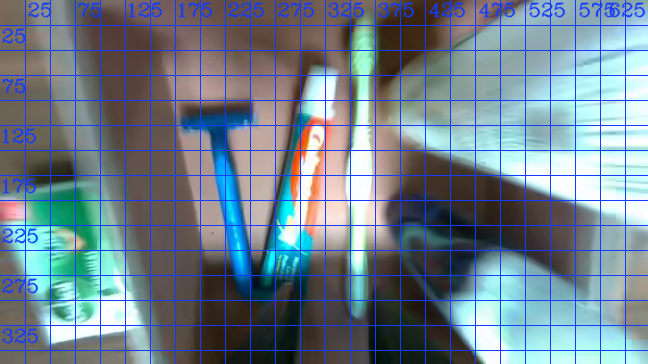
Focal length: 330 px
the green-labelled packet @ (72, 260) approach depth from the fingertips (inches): 2.5
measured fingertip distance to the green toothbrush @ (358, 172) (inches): 4.8
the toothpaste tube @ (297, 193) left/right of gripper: left
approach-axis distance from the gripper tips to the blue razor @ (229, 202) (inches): 3.9
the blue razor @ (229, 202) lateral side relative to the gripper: left
